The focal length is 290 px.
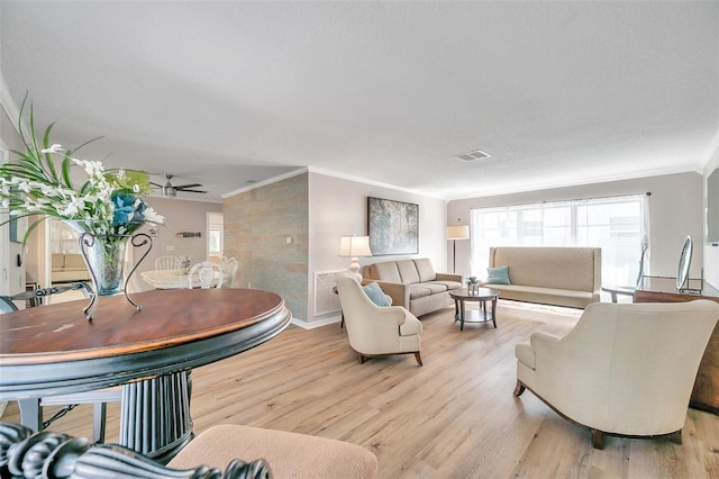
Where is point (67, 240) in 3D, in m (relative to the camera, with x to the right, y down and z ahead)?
(-7.93, 0.02, 7.95)

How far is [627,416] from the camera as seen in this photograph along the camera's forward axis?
1660 millimetres

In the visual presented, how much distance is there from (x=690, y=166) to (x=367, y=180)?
184 inches

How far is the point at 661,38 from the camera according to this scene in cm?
161

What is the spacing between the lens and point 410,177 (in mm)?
4949

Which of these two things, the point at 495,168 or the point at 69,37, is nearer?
the point at 69,37

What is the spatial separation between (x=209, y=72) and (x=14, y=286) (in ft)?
8.06

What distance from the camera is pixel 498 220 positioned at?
6.24 metres

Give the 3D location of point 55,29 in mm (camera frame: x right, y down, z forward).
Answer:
(-1589, -1096, 1529)

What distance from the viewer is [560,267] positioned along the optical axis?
5.07 meters

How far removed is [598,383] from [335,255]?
11.4 ft

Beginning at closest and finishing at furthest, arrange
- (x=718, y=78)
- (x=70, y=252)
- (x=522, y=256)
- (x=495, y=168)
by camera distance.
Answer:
(x=718, y=78)
(x=495, y=168)
(x=522, y=256)
(x=70, y=252)

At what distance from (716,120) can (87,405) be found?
19.1ft

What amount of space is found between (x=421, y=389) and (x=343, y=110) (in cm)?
243

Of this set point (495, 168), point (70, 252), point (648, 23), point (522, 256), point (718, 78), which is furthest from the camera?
point (70, 252)

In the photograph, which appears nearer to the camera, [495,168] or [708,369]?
[708,369]

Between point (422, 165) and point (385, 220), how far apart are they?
146cm

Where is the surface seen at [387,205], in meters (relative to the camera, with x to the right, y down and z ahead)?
(0.51, -0.64, 5.46)

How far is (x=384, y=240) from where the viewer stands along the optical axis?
17.8 ft

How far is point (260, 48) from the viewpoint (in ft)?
5.54

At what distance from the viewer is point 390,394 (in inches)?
93.7

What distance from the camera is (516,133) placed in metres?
2.99

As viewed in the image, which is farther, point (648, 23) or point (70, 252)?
point (70, 252)
